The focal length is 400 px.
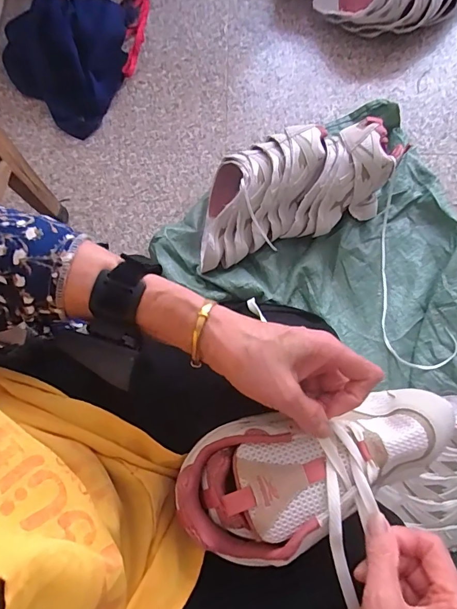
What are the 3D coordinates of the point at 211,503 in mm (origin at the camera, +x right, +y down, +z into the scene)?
(-14, 162, 323)

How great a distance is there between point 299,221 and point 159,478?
0.65m

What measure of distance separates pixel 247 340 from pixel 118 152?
3.079 ft

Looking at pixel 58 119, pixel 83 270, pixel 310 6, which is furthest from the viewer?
pixel 310 6

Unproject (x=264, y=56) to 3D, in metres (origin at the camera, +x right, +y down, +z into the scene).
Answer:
(0.109, -0.737, 1.203)

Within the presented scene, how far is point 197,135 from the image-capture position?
108.4 centimetres

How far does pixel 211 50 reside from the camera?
124.6cm

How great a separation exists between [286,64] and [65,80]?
0.63 m

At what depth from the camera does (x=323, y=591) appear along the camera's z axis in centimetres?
31.4

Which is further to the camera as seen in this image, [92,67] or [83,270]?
[92,67]

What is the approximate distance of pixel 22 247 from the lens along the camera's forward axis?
0.948 feet

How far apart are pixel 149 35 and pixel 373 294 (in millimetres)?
1104

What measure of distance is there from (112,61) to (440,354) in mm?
1178

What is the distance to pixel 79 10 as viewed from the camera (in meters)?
1.19

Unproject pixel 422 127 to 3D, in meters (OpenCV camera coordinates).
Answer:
(0.515, -0.467, 1.050)

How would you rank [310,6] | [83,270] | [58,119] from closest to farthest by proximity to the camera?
[83,270], [58,119], [310,6]

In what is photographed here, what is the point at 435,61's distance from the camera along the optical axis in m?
1.15

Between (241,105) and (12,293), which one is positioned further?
(241,105)

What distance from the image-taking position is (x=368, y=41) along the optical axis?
116.6 cm

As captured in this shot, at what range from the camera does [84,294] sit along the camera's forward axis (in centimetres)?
29.7

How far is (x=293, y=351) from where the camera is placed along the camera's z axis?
28.5 centimetres

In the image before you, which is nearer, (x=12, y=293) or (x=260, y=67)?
(x=12, y=293)

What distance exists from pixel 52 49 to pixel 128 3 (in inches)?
19.43
